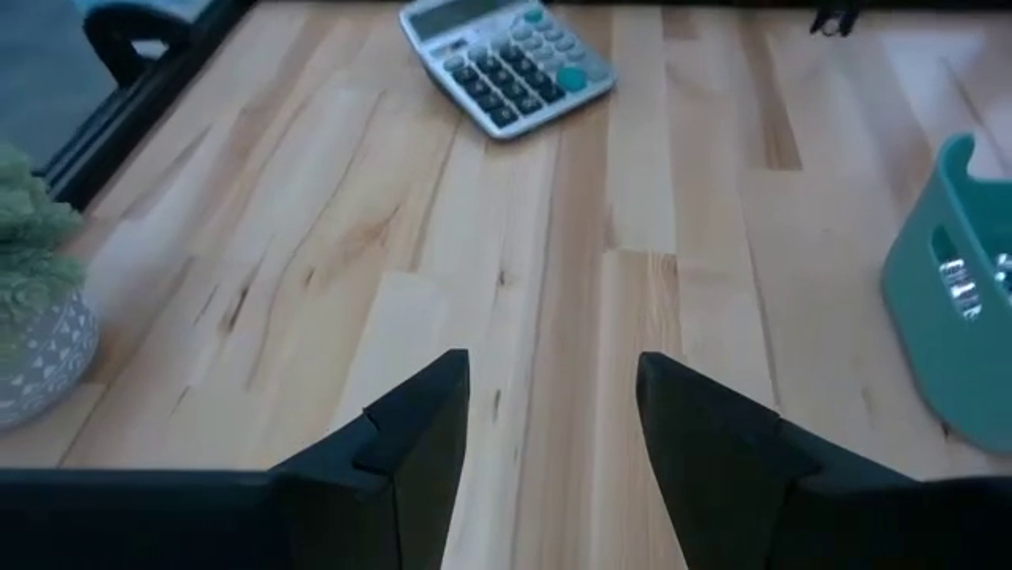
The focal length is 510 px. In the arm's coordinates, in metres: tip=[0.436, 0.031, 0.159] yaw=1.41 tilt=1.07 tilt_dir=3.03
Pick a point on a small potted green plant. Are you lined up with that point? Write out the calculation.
Small potted green plant: pixel (48, 317)
Where the gripper would land if lowered vertically: (565, 559)
Error right in the image: about -0.241 m
Error up in the image: about 0.092 m
Image right, in the arm's axes = (cos(yaw), sin(yaw)) = (cos(1.41), sin(1.41)) = (0.160, 0.987)
Image up, in the arm's axes = (-sin(yaw), cos(yaw)) = (-0.987, 0.160)
Move = error right * image right + error up * image up = -0.241 * (0.160, 0.987) + 0.092 * (-0.987, 0.160) = (-0.129, -0.223) m
Target = tip + move = (0.436, 0.031) + (-0.129, -0.223) = (0.307, -0.192) m
Length of the move = sqrt((-0.129)^2 + (-0.223)^2) = 0.258 m
Lined up (within 0.02 m)? 0.258 >= 0.02, so no
